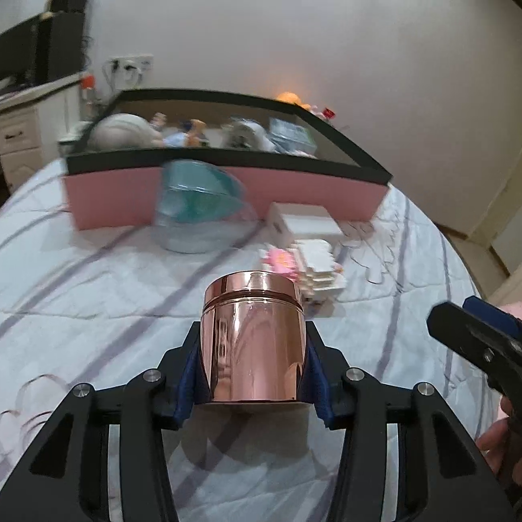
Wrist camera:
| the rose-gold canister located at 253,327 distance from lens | 87 millimetres. |
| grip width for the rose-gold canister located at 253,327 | 41 millimetres. |
